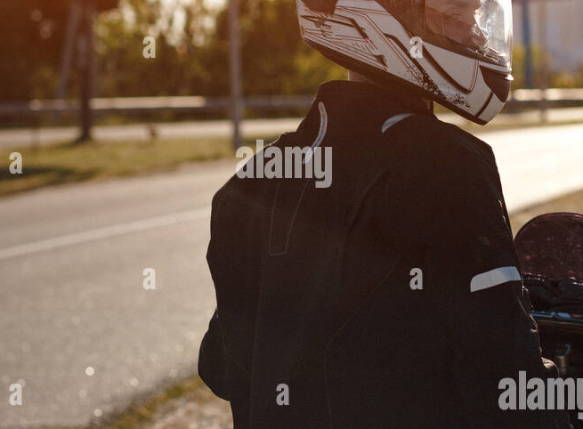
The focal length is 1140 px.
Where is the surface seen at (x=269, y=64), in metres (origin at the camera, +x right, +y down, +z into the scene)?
(-0.99, -6.68, 50.79)

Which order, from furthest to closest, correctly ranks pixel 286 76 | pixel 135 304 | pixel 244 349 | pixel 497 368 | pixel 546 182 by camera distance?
pixel 286 76 → pixel 546 182 → pixel 135 304 → pixel 244 349 → pixel 497 368

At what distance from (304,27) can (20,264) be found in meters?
9.70

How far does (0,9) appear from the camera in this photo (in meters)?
53.5

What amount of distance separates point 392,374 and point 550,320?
584mm

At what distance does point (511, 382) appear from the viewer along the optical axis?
5.47 ft

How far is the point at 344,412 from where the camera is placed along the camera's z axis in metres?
1.75

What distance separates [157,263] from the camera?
1143 centimetres

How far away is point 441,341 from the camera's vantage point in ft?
5.64

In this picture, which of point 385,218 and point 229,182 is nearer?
point 385,218

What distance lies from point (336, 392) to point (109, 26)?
4695 centimetres

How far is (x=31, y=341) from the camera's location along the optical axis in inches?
312

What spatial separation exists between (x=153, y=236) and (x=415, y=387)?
11.8 m

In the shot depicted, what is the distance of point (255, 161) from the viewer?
2.06 metres

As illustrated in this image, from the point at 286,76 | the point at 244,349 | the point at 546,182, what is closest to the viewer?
the point at 244,349

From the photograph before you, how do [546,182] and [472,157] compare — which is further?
[546,182]

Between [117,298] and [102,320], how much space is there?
0.93 m

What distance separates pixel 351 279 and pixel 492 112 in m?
0.51

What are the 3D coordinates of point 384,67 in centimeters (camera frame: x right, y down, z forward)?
(16, -25, 194)

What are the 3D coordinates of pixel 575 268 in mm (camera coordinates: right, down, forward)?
(577, 109, 2325)

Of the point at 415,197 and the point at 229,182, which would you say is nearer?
the point at 415,197

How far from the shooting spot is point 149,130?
106 ft

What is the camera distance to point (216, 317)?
2.11 metres
